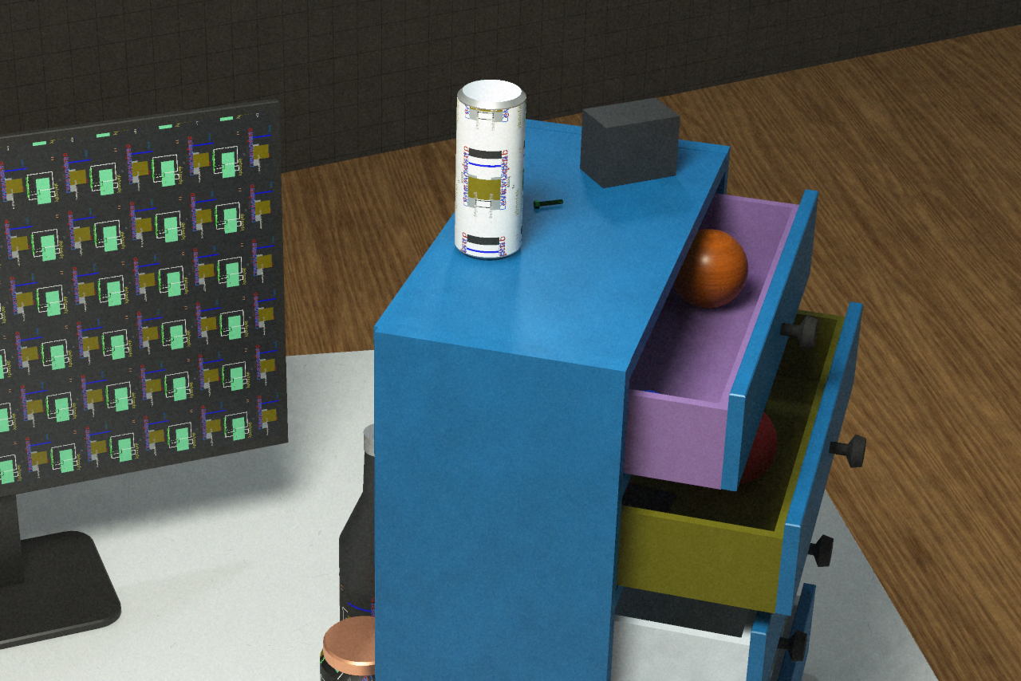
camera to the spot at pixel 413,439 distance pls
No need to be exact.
5 feet
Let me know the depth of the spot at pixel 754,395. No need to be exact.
5 feet
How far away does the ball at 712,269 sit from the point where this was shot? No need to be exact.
6 feet
